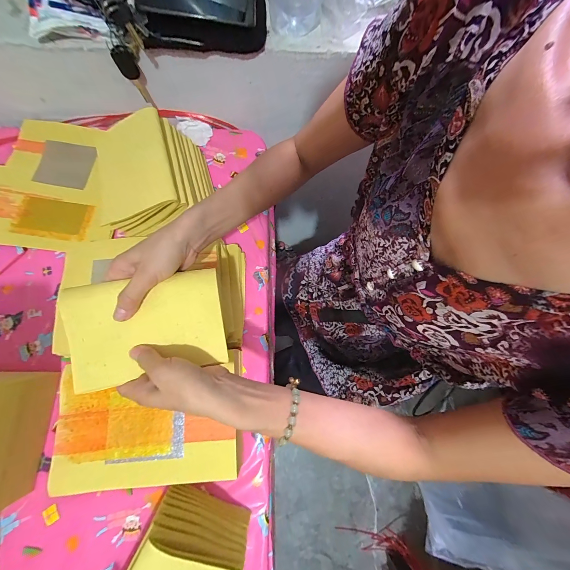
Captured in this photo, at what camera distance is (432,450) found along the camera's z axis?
0.247 m

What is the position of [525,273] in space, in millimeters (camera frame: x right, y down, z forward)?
(151, -7, 158)

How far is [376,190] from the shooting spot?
0.275 m

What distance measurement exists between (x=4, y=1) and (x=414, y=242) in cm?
74.9

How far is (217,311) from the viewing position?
0.951 ft

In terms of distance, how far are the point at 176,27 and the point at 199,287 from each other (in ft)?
1.267

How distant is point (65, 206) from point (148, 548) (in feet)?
1.763

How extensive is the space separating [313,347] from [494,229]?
0.468 m

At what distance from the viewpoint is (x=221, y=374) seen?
25.7cm

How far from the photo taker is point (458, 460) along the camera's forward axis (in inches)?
9.11

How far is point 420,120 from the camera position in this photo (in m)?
0.211

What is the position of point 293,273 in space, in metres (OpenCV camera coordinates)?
(0.019, -0.028, 0.607)

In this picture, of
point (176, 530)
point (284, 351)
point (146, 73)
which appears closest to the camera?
point (176, 530)

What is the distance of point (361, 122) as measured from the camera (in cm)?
27.3

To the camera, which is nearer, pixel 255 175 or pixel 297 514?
pixel 255 175

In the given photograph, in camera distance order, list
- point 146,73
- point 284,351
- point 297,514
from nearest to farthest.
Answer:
point 146,73 < point 284,351 < point 297,514

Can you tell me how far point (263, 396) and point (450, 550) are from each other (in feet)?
2.349

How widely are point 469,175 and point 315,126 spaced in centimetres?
20.9

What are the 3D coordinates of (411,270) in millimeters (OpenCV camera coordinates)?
(131, -15, 259)

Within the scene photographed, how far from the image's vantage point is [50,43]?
38.9 centimetres

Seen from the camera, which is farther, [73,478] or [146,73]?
[146,73]

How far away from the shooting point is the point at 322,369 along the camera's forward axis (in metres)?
0.552

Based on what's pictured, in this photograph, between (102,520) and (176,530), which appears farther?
(102,520)
